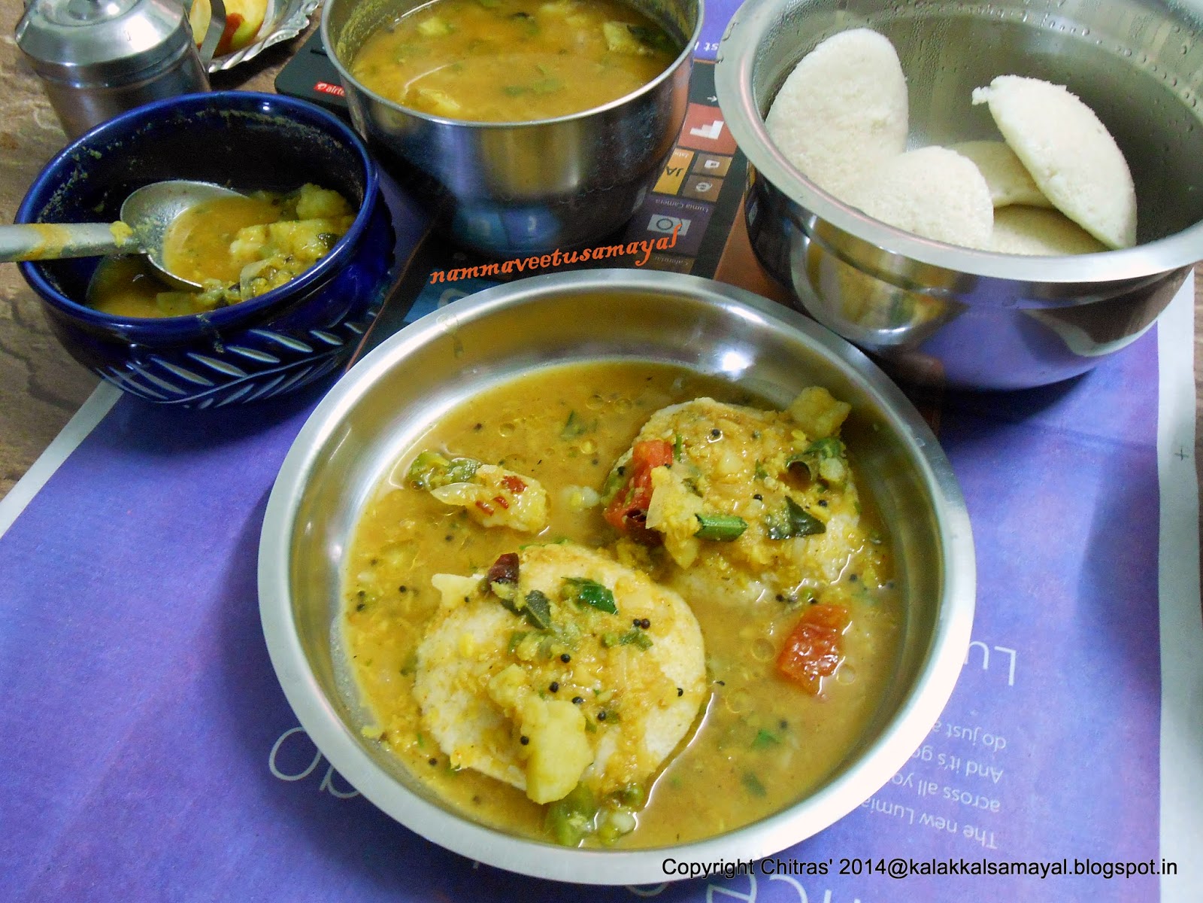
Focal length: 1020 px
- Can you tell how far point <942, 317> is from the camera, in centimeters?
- Approx. 28.8 cm.
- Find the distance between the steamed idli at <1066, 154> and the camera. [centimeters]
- Approx. 30.6 cm.
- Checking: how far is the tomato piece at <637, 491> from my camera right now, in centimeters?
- Approx. 29.7 cm.
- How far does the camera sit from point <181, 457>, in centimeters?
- Approx. 33.5 cm.
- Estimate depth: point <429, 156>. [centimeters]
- Approx. 31.9 cm.
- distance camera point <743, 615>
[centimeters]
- Approx. 28.9 cm.
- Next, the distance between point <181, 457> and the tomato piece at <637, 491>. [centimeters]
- Approx. 15.4 cm.
